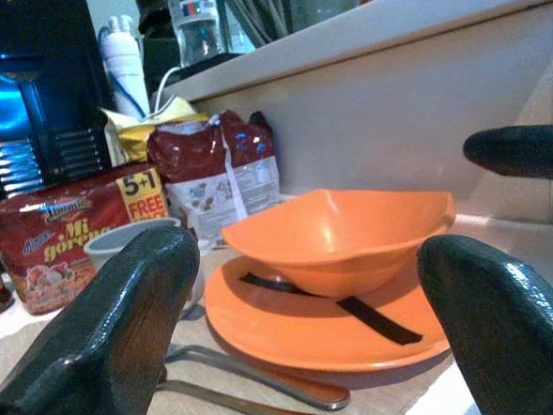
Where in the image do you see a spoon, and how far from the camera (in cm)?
(255, 413), 21.3 cm

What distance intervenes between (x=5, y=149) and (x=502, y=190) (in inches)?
23.92

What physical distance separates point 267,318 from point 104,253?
0.137 metres

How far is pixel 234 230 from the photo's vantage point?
13.28 inches

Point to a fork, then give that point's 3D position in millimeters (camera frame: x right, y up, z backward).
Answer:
(294,384), at (11, -106, -227)

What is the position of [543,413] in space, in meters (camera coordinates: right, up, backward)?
(0.043, -0.033, -0.061)

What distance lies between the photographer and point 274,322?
0.289 meters

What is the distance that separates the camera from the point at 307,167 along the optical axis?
1.667 feet

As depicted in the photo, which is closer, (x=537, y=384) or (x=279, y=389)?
(x=537, y=384)

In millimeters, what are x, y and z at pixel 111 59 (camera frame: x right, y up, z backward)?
(-271, 243, -629)

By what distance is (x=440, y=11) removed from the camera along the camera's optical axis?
293 mm

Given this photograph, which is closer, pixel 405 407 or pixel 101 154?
pixel 405 407

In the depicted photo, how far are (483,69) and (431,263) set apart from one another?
28.0 cm

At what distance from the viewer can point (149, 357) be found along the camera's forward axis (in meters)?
0.074

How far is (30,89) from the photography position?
54.4 cm

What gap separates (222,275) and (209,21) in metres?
0.550

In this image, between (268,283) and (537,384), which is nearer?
(537,384)

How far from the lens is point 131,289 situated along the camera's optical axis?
0.224ft

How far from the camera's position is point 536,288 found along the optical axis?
2.65 inches
